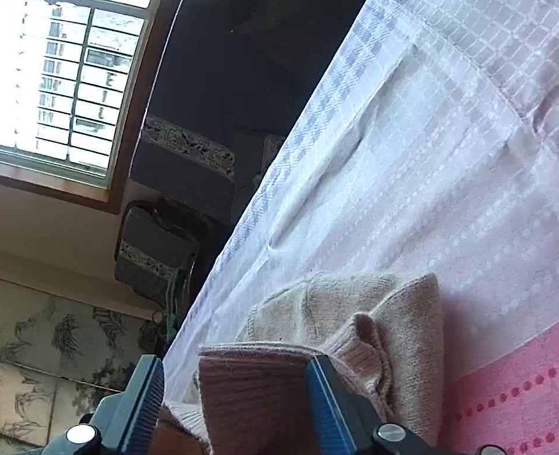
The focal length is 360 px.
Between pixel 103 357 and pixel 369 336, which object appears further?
pixel 103 357

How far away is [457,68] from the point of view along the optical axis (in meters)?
0.172

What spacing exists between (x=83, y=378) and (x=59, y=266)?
0.729m

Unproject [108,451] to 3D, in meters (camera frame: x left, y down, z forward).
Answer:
(0.037, 0.050, 0.063)

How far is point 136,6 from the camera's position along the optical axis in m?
1.147

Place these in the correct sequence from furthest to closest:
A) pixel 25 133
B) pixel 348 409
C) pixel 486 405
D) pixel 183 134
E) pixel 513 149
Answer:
pixel 25 133 → pixel 183 134 → pixel 513 149 → pixel 486 405 → pixel 348 409

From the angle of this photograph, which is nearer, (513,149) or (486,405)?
(486,405)

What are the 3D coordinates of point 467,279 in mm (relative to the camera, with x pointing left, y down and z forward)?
(-79, 19, 136)

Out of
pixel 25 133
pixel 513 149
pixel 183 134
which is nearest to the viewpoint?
pixel 513 149

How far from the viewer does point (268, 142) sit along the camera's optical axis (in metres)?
1.176

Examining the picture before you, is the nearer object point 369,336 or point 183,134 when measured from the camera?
point 369,336

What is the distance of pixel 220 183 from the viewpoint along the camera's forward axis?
136.2 cm

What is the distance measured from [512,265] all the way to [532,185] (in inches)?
1.28

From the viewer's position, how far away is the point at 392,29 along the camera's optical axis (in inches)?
9.67

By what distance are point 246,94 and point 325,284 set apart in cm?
100.7

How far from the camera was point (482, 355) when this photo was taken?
0.382 feet

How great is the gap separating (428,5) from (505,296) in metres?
0.203

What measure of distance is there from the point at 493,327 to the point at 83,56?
175.7 centimetres

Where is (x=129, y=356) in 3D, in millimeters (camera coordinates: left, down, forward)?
(910, 781, 1967)

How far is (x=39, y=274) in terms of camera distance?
1.901 metres

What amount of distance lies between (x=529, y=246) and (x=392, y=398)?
0.078 metres

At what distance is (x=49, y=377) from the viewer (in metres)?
1.686

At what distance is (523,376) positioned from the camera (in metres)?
0.097
